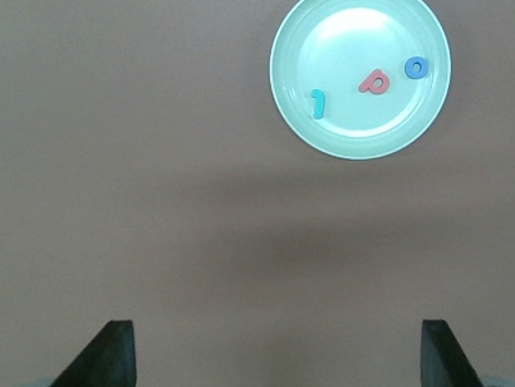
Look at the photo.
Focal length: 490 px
the green plate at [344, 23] vert. offset from the tool axis, wrist cam	166mm up
side offset from the jaws to the green plate	48mm to the right
TCP to the green plate along tool axis	392mm
